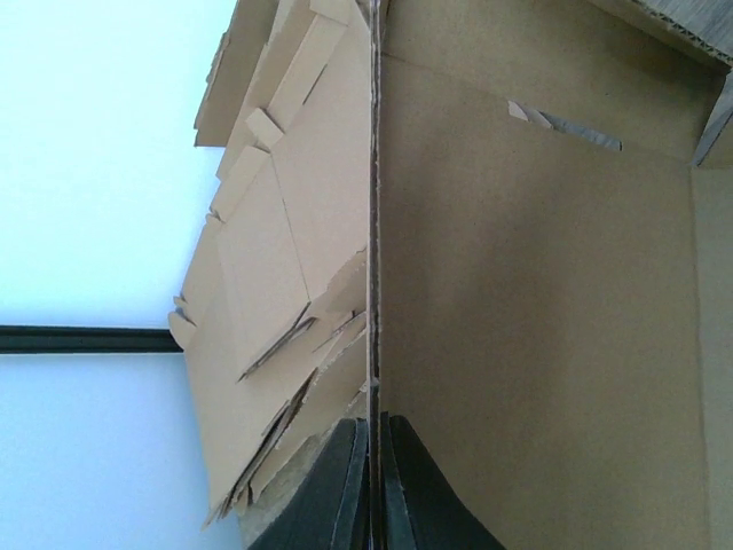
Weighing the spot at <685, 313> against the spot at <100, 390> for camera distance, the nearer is the spot at <685, 313>.
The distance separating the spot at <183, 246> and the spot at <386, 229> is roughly 22.4 in.
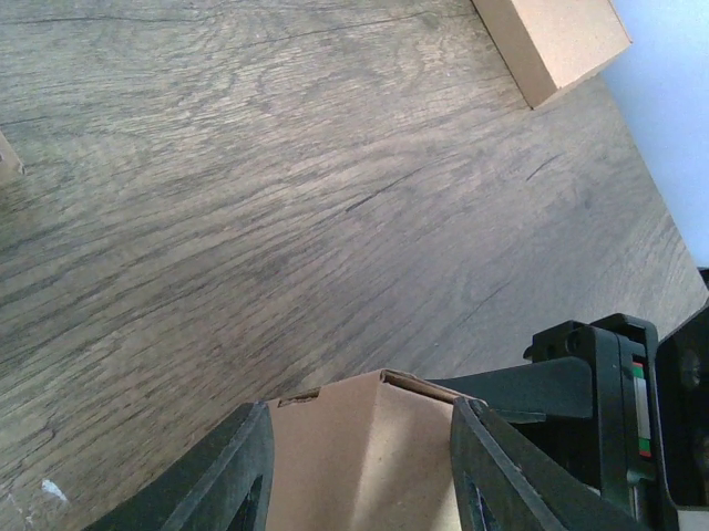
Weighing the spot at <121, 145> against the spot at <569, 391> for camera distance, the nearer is the spot at <569, 391>.
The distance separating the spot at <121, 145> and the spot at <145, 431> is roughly 5.1 in.
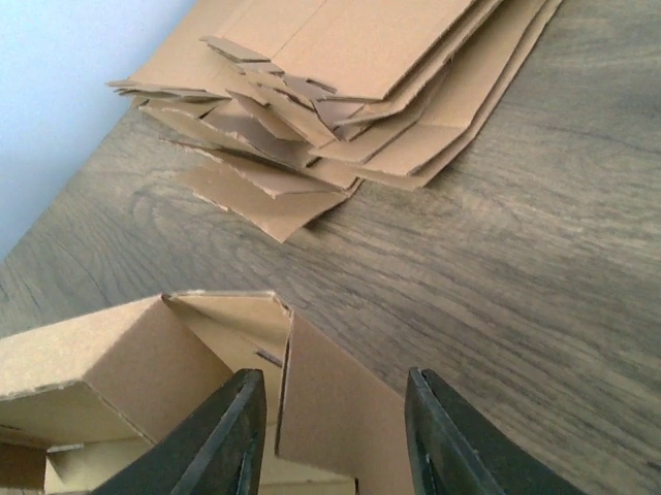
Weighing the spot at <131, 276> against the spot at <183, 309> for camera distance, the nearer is the spot at <183, 309>.
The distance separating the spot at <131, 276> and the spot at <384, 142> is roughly 10.5 in.
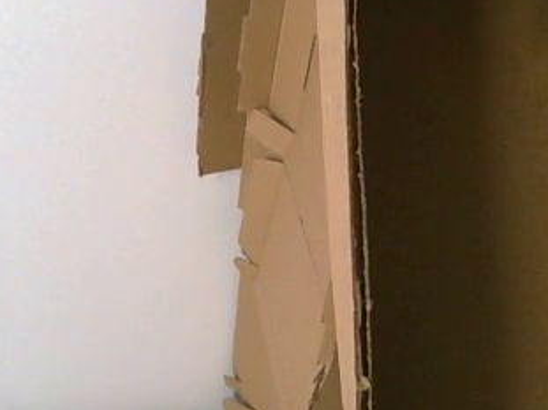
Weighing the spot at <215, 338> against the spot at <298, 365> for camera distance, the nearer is the spot at <298, 365>.
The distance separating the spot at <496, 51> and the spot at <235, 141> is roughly 21.5 in.
